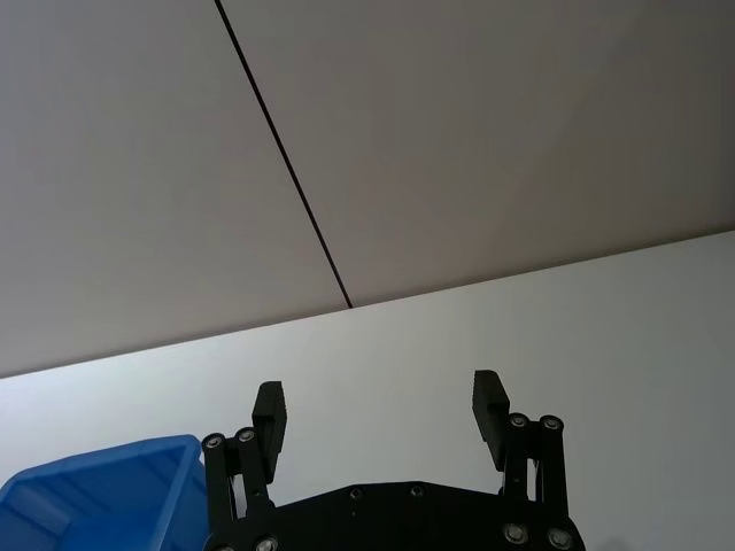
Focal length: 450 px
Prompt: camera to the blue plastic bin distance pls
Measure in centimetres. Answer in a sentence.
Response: The range from the camera to the blue plastic bin is 37.9cm.

